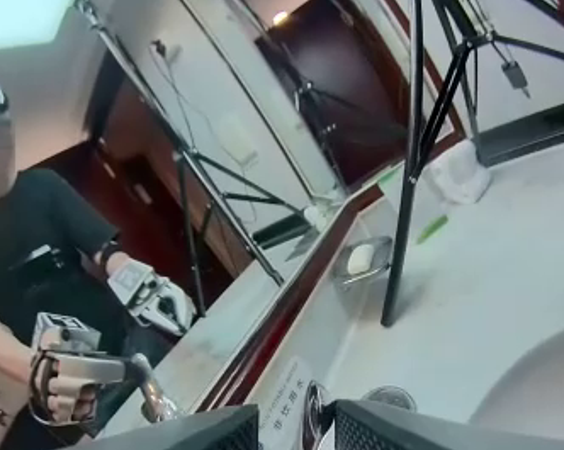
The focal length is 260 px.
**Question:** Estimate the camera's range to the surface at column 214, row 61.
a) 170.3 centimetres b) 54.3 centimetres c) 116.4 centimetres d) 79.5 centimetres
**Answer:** d

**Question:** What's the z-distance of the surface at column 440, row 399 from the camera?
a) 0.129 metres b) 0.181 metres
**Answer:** b

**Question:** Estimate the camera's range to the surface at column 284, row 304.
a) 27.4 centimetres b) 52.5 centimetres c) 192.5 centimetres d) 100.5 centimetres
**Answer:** a

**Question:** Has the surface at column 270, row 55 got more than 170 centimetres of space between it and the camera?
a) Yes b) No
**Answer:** b

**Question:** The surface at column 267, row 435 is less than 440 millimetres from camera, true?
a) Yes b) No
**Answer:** a

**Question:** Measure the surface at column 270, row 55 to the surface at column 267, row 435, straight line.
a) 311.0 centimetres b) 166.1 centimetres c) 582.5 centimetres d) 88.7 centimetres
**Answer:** d

